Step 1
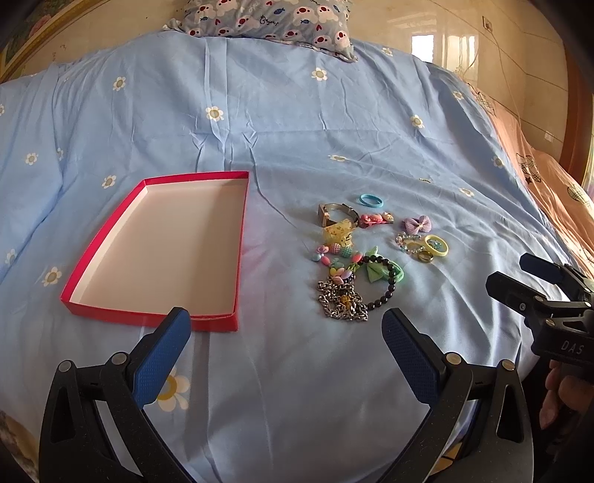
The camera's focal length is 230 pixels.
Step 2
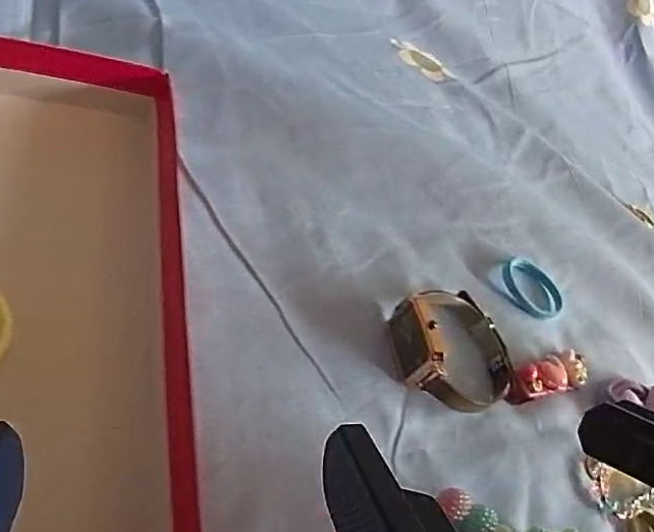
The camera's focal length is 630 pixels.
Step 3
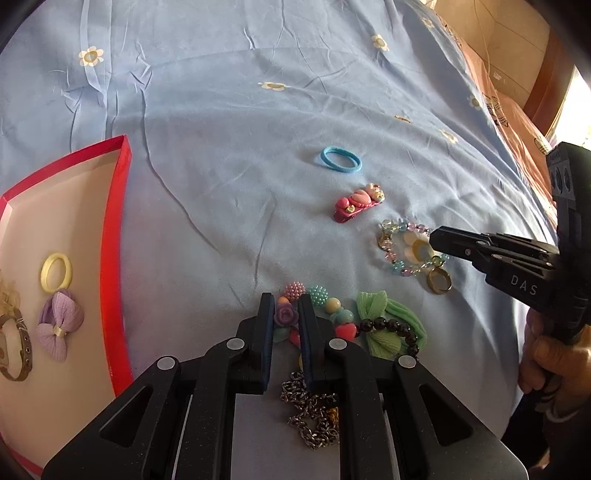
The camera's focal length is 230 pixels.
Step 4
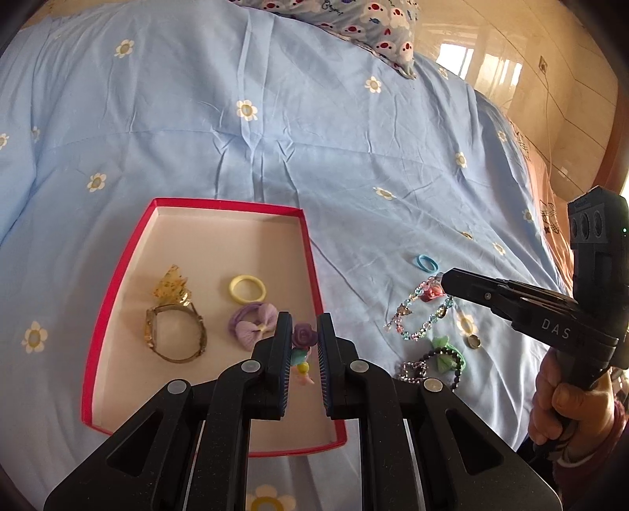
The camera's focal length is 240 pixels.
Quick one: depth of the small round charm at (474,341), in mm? 257 millimeters
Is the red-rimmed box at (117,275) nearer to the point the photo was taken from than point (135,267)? Yes
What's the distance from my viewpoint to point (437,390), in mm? 61 millimeters
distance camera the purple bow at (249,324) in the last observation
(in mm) 214 millimeters
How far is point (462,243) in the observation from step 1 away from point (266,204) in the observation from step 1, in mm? 324 millimeters
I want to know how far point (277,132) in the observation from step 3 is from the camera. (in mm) 220 millimeters
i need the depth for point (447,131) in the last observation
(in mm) 526 millimeters
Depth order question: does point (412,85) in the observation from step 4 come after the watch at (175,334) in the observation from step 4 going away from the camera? Yes
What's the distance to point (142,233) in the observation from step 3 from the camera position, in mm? 149 millimeters
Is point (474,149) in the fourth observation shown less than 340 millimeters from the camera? No
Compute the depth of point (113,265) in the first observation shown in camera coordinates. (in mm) 236 millimeters
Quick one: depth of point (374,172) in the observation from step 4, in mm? 500 millimeters
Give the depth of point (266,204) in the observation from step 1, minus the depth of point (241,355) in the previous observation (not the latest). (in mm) 297 millimeters
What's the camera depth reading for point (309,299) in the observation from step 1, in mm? 219 millimeters
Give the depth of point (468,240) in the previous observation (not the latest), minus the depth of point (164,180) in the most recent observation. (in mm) -237 millimeters
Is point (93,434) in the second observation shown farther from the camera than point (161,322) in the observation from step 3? Yes
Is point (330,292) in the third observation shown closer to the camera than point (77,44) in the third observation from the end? Yes
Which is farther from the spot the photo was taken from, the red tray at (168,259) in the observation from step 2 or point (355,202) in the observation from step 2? Point (355,202) in the observation from step 2
